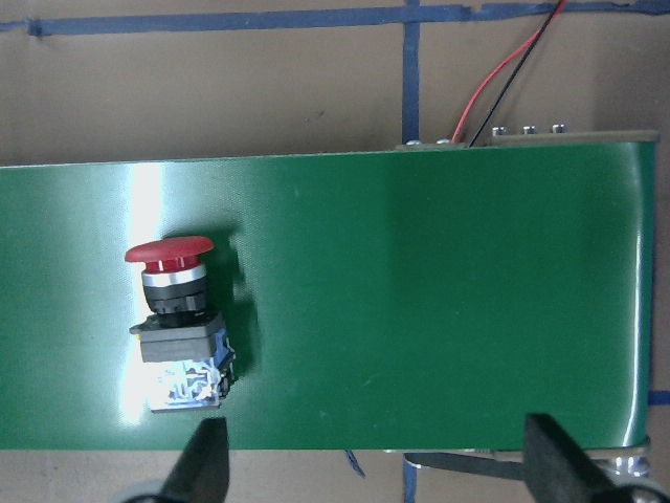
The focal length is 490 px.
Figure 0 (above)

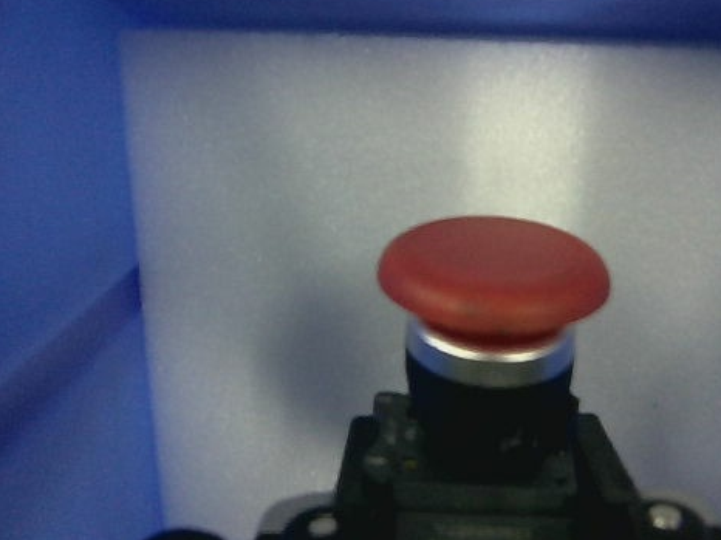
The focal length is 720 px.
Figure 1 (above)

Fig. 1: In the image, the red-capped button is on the right.
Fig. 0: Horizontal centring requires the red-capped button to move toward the right.
